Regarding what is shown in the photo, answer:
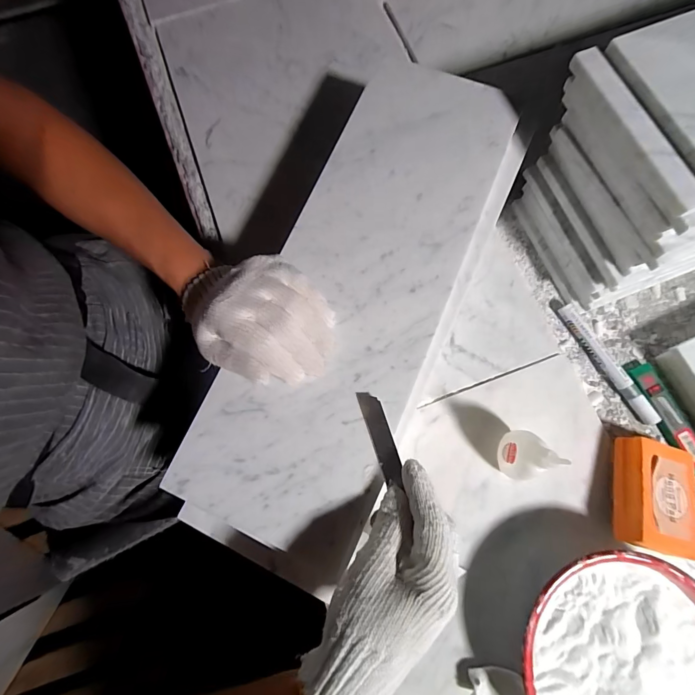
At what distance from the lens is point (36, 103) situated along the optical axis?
0.927ft

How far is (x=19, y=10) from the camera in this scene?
1.648m

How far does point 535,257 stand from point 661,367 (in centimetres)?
17.7

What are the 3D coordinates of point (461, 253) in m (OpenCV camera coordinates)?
(0.099, -0.082, 0.308)

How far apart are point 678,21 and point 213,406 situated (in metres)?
0.481

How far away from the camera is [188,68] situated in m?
0.476

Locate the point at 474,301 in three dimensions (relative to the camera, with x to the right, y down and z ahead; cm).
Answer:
(14.0, -5.0, 38.8)

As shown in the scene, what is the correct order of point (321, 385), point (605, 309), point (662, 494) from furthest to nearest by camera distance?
1. point (605, 309)
2. point (662, 494)
3. point (321, 385)

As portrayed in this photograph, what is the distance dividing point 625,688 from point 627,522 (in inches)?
4.81

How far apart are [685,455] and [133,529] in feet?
2.182

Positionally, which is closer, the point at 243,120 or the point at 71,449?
the point at 71,449

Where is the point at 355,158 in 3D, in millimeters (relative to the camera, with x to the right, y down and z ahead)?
(8, -180, 336)

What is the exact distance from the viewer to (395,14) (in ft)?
1.636

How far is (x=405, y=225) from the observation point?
0.317 meters

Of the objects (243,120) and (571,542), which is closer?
(571,542)

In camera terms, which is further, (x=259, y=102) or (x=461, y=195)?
(x=259, y=102)

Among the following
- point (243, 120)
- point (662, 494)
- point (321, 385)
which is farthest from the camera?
point (243, 120)

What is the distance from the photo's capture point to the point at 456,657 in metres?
0.318

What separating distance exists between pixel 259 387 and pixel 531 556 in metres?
0.301

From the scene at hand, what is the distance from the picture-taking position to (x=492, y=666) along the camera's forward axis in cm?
31.0

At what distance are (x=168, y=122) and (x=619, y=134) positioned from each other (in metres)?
0.516

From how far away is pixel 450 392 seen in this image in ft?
1.212

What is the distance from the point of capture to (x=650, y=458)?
1.055ft
